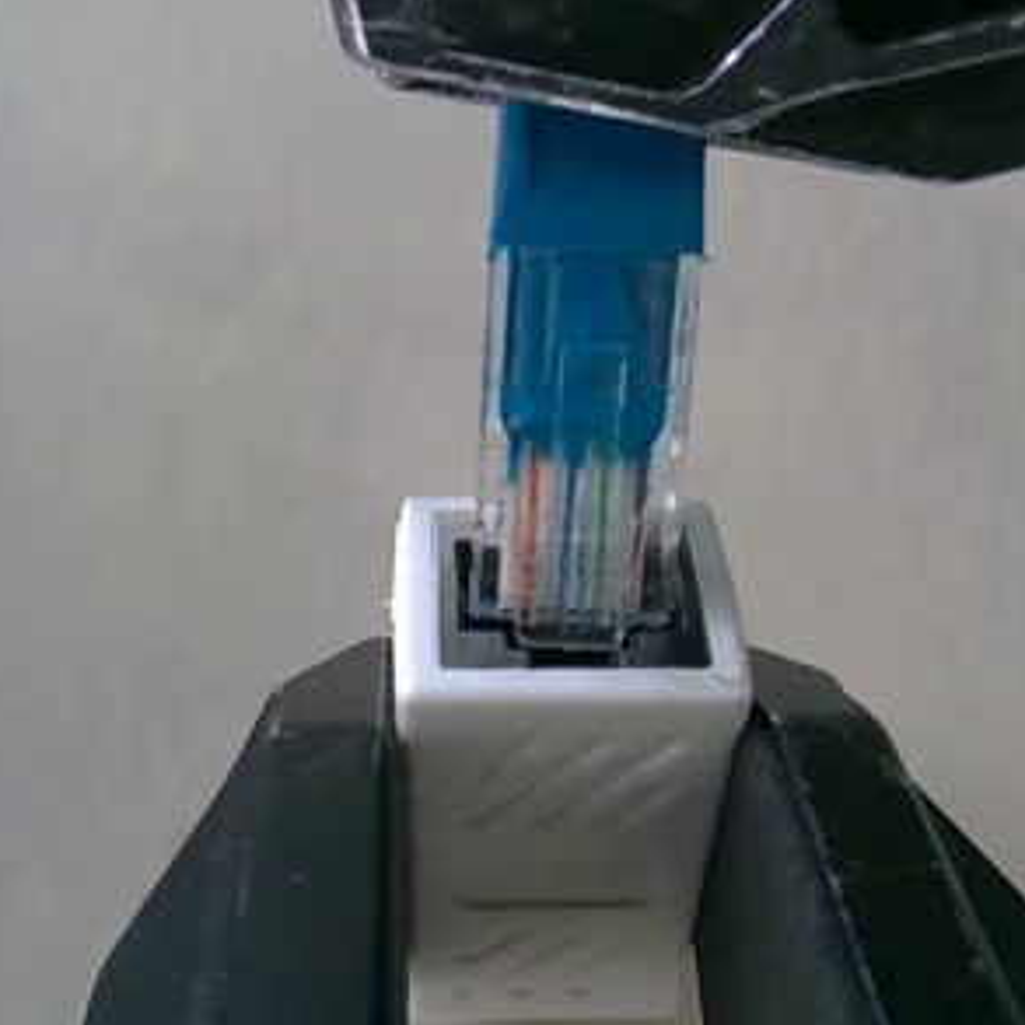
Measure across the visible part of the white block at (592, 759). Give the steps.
Real size ≈ 1.9 cm
Opposite edges: (404, 759), (729, 759)
Size in pixels = 729 - 404 = 325 px
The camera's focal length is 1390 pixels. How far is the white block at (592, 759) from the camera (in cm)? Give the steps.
Depth = focal length · real size / size in pixels = 1390 · 1.9 / 325 = 8.1 cm
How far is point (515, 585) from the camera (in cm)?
8.0
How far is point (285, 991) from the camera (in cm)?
6.2
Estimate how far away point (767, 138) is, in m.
0.068
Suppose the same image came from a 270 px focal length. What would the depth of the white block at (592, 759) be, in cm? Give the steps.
Depth = focal length · real size / size in pixels = 270 · 1.9 / 325 = 1.6 cm
